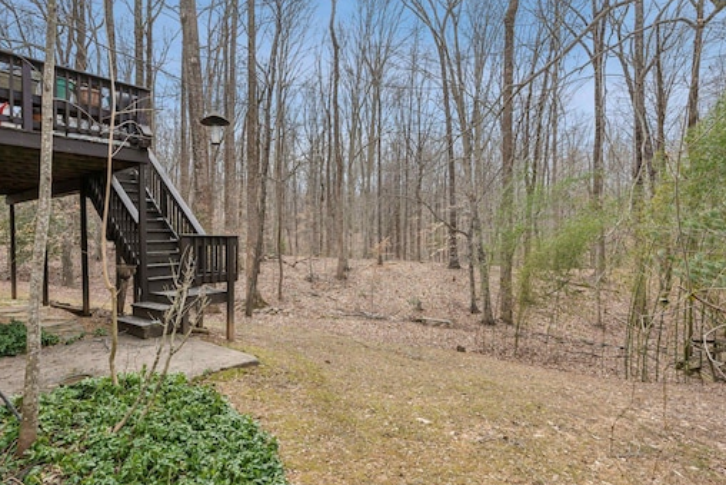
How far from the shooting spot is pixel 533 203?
737cm

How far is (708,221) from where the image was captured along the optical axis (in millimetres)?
3082

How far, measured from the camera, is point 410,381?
4694 millimetres

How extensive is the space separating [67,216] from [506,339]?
38.5ft

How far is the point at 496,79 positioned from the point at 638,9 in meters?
3.71

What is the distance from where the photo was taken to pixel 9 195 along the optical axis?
23.3ft

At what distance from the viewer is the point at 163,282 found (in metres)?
5.37

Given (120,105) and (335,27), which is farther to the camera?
(335,27)

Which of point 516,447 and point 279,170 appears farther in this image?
point 279,170

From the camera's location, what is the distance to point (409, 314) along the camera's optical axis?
10.1 metres

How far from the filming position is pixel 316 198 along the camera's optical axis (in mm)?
21586

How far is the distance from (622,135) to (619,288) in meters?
5.70

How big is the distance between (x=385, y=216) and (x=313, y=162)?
5.50 meters

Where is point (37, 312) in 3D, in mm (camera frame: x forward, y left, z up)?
(2308, 1912, -410)

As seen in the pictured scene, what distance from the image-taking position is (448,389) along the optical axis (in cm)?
443

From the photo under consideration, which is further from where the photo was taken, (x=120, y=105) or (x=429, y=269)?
(x=429, y=269)

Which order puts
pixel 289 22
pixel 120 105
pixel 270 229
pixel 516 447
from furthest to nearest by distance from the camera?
1. pixel 270 229
2. pixel 289 22
3. pixel 120 105
4. pixel 516 447

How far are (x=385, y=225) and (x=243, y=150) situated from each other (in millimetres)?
8806

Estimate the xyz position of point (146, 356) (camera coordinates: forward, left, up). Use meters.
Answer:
(4.15, 2.26, -1.19)

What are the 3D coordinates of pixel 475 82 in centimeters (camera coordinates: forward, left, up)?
(1146, -309, 445)

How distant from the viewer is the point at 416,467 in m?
2.73

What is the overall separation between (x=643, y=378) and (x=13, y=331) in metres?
8.28

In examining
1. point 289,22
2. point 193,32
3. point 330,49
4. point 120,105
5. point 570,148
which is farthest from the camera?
point 570,148
